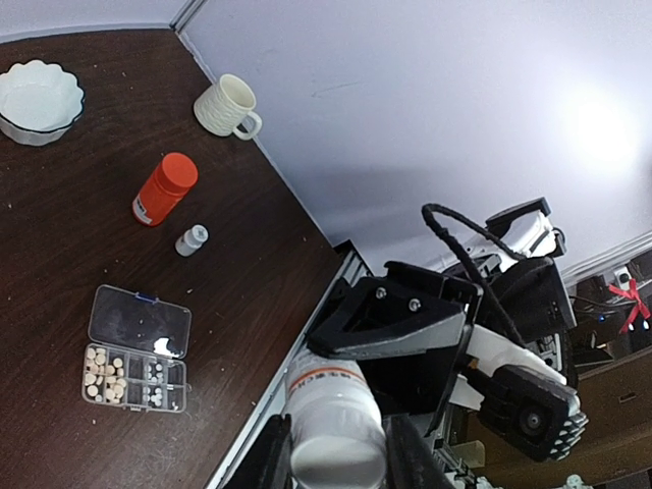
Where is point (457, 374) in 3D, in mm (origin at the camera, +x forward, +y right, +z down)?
(186, 72, 71)

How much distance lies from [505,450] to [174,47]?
10.149 feet

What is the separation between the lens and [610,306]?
19.74 inches

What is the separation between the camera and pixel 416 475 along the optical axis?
6.2cm

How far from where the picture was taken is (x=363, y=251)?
839 millimetres

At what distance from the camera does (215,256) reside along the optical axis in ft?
1.69

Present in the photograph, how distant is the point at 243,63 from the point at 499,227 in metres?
0.65

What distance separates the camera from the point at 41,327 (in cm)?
27.0

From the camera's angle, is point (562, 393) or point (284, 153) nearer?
point (562, 393)

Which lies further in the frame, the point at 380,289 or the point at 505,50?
the point at 505,50

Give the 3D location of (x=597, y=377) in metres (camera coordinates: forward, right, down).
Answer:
(2.191, 2.209, 1.036)

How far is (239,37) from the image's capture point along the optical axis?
2.181ft

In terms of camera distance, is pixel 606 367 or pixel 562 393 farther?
pixel 606 367

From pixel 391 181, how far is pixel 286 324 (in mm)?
381

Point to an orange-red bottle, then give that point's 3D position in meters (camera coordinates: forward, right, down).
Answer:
(164, 187), at (0.377, -0.208, -0.081)

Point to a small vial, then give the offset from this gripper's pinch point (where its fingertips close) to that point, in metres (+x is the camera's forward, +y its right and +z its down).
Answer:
[191, 239], offset (0.348, -0.199, -0.073)

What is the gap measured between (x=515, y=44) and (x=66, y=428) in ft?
2.93

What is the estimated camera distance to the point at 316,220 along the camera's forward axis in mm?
833

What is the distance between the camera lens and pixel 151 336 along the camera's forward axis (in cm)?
37.5
